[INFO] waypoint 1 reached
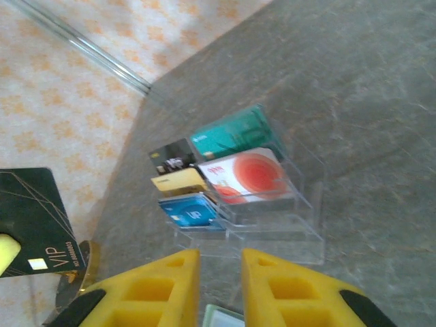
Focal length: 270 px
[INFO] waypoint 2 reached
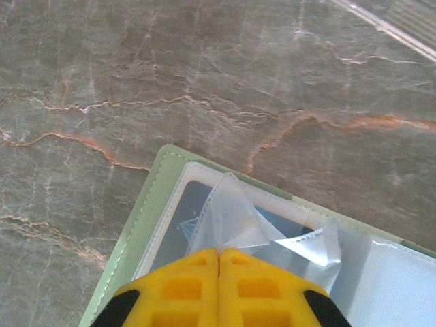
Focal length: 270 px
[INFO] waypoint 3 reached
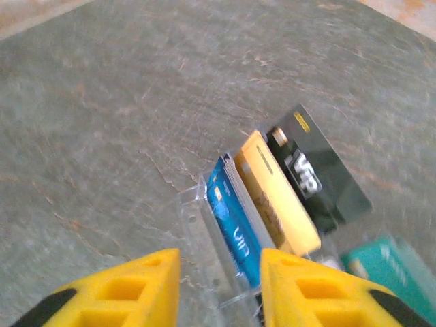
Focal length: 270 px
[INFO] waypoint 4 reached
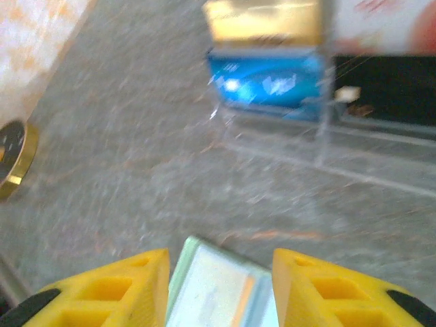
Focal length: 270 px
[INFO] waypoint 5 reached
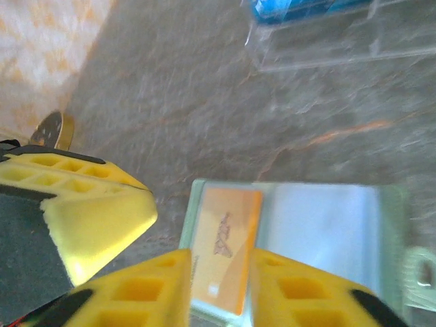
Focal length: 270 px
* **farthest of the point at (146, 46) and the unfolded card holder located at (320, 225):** point at (146, 46)
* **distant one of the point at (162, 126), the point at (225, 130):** point at (162, 126)
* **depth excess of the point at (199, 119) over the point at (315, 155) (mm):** 89
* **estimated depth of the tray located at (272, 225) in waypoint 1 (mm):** 302
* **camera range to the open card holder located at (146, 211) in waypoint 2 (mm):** 115
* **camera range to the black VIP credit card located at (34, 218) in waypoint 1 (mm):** 146
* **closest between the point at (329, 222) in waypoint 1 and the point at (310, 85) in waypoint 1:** point at (329, 222) in waypoint 1
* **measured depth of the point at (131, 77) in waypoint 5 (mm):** 416
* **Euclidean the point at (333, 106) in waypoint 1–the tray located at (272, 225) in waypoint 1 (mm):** 158
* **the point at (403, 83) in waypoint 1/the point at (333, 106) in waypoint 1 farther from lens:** point at (333, 106) in waypoint 1
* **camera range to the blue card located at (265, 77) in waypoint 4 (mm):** 199
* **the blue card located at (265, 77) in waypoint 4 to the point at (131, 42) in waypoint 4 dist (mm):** 324
